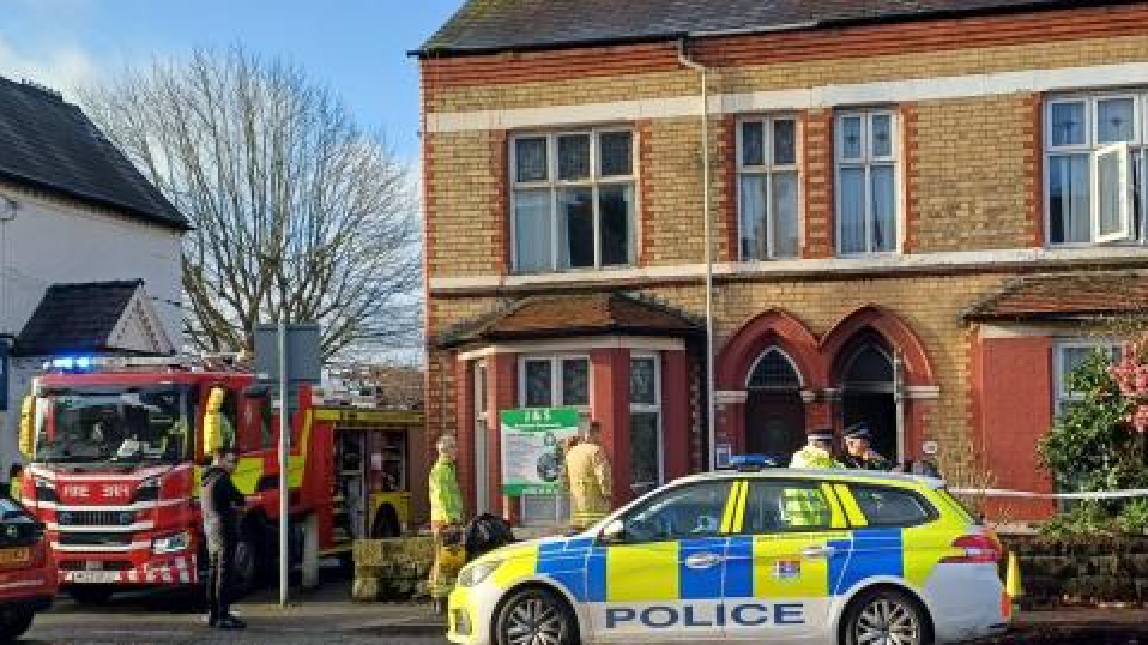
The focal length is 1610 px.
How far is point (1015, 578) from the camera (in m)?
11.438
